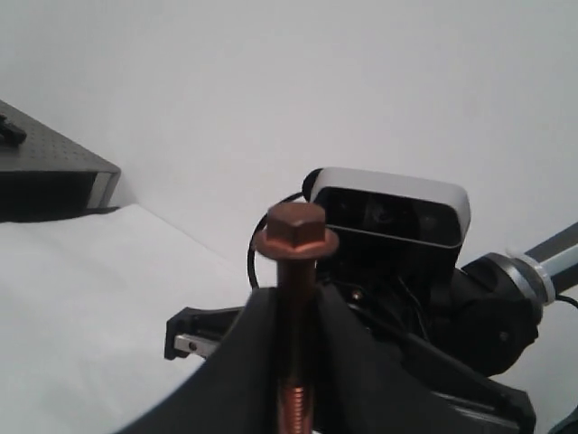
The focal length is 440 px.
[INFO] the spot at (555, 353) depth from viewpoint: 68.8 cm.
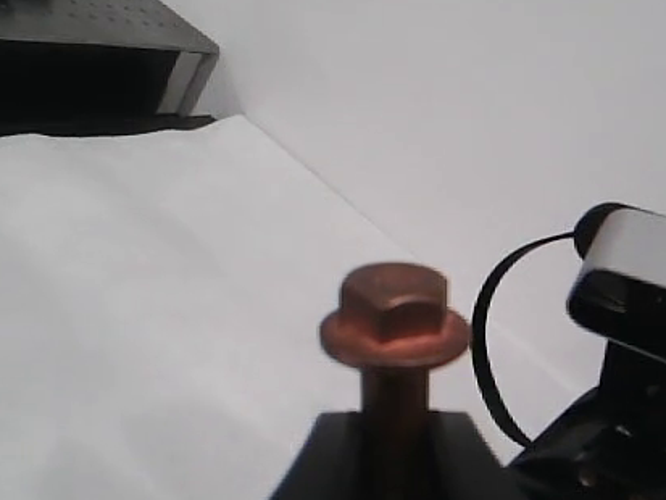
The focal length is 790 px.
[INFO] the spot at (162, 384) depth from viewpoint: 46.2 cm.
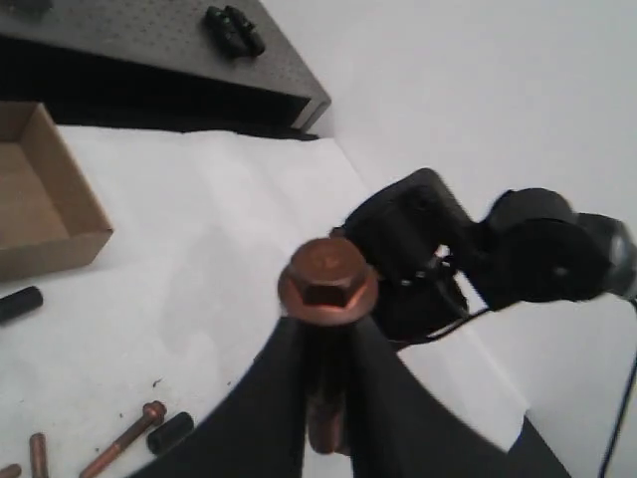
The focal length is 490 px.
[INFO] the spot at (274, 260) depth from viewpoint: 61.4 cm.
